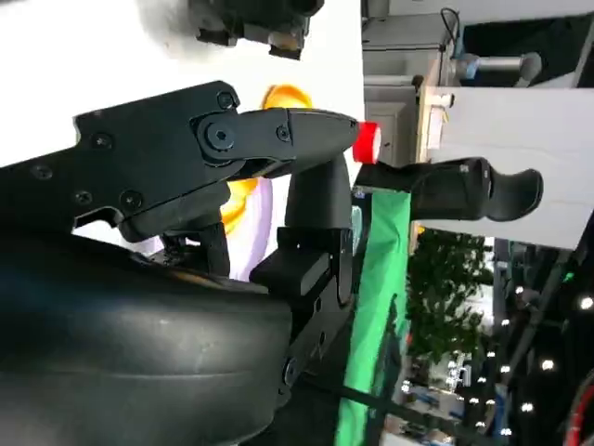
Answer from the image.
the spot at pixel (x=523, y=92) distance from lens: 172.9 centimeters
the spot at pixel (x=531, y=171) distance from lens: 133.8 centimeters
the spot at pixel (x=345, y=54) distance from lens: 66.7 centimeters
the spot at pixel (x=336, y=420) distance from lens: 78.5 centimeters
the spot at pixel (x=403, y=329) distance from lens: 150.6 centimeters
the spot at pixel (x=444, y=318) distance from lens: 374.6 centimeters
